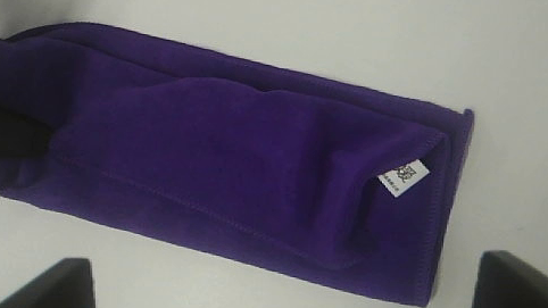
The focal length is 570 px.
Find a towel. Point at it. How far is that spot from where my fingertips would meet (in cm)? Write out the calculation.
Where the fingertips would meet: at (281, 296), depth: about 12.0 cm
Towel: at (225, 163), depth: about 34.7 cm
Ahead = object depth - fingertip depth = 34.7 - 12.0 = 22.7 cm
Right of the fingertips: about -3.4 cm
Down from the fingertips: about -2.2 cm
Straight-line distance = sqrt(ahead^2 + right^2 + down^2) = sqrt(22.7^2 + (-3.4)^2 + (-2.2)^2) = 23.1 cm
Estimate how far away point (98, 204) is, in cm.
36.4
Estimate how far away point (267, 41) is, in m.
0.36
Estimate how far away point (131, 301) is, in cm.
35.6
